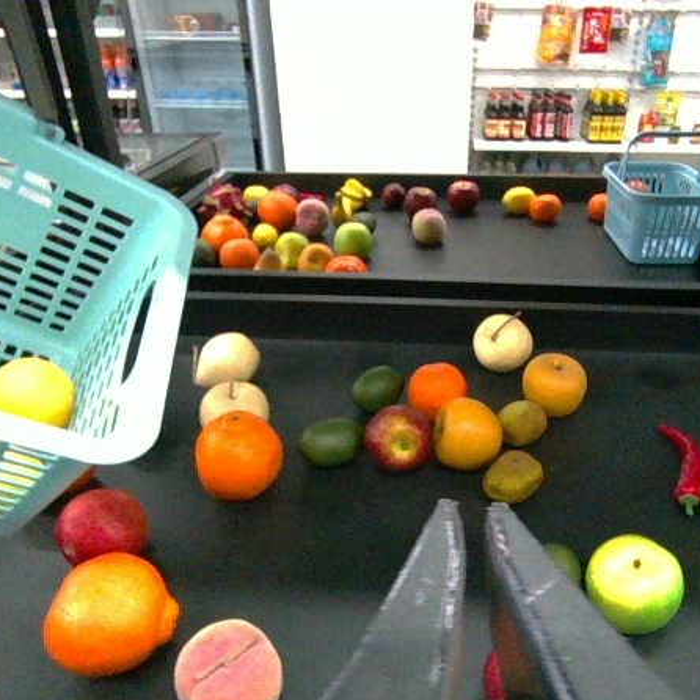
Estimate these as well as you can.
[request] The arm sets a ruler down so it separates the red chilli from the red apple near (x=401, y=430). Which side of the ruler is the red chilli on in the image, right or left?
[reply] right
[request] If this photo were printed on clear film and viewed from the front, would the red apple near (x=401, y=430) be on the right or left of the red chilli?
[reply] left
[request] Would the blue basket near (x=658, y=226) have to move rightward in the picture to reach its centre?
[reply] no
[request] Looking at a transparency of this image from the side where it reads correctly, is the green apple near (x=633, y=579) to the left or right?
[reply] right
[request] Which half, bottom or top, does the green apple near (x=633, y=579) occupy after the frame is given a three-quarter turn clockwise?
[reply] top
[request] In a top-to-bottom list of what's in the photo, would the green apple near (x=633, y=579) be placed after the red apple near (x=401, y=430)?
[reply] yes
